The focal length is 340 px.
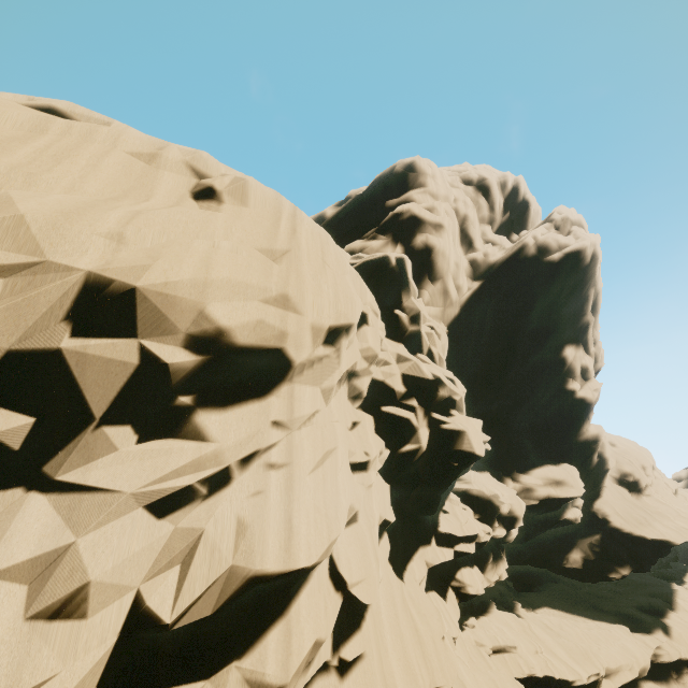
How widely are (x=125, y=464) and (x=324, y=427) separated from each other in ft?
15.1

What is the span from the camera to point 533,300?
2783 cm

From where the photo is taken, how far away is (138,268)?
5.06m

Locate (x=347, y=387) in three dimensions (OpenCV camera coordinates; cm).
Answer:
(13, 151, 1195)

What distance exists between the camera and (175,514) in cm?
513

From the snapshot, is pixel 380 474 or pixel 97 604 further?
pixel 380 474

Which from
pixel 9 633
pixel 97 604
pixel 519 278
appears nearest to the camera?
pixel 9 633

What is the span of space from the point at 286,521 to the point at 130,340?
13.2ft

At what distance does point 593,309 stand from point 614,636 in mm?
25390

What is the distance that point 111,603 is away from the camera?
432cm

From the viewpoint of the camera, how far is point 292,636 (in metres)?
6.07

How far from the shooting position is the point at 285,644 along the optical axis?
19.4 ft

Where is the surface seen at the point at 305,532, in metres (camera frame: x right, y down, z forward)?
(-0.69, 3.43, 6.25)

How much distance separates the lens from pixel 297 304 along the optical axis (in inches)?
270

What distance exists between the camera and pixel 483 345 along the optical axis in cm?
2784

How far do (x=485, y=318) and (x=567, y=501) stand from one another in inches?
607

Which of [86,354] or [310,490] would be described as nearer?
[86,354]

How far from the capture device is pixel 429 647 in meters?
10.5

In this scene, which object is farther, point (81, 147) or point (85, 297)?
point (81, 147)

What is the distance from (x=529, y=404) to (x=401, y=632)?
24.6 meters

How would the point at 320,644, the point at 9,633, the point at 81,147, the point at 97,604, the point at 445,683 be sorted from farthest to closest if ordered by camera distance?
the point at 445,683, the point at 81,147, the point at 320,644, the point at 97,604, the point at 9,633

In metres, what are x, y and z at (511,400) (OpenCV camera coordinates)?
(14.21, 4.80, 29.25)

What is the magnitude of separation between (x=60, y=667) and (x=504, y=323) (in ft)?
97.0
